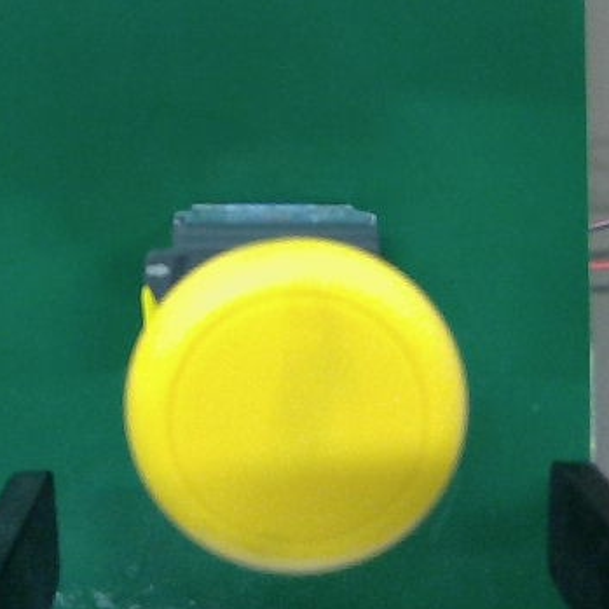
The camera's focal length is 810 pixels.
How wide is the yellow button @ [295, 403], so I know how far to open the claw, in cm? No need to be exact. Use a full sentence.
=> The real width of the yellow button @ [295, 403] is roughly 6 cm.
